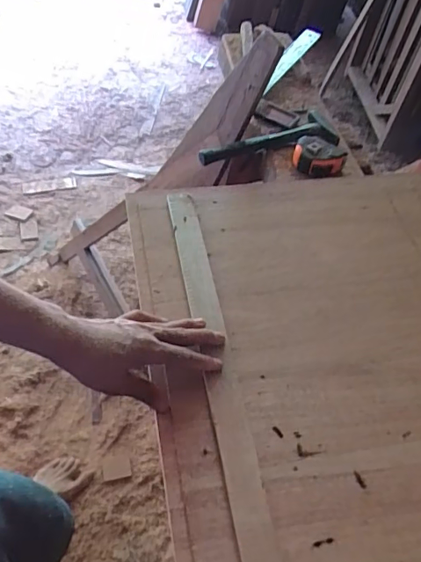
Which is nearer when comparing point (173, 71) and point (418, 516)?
point (418, 516)

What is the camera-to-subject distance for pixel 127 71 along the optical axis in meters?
1.91

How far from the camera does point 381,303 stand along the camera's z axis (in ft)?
2.04

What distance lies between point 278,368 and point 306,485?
127 mm

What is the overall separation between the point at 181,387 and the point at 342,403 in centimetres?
17.6

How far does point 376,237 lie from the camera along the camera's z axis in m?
0.69

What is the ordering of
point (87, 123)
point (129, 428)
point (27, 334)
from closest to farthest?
point (27, 334) → point (129, 428) → point (87, 123)

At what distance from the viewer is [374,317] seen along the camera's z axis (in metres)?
0.61

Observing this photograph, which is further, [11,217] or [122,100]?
[122,100]

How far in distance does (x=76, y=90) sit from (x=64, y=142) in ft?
0.86

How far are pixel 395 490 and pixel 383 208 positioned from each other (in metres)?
0.38

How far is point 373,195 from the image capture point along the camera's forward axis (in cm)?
72.1

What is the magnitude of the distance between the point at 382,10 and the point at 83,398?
55.46 inches

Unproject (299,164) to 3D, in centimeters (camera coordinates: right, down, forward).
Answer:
(14.1, -18.5, 79.1)

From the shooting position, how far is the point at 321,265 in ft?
2.16

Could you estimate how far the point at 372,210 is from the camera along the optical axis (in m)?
0.71

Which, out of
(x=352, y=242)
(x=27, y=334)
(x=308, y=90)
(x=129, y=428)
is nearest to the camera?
(x=27, y=334)

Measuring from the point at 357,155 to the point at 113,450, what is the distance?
35.18 inches

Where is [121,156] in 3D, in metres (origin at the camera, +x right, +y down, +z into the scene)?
(-0.314, -0.442, 1.745)

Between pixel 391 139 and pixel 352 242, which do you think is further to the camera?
pixel 391 139

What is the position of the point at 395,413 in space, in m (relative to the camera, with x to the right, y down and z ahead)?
(0.200, 0.143, 0.545)

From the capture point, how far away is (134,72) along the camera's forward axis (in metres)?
1.91

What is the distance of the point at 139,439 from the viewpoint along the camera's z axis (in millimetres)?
1264
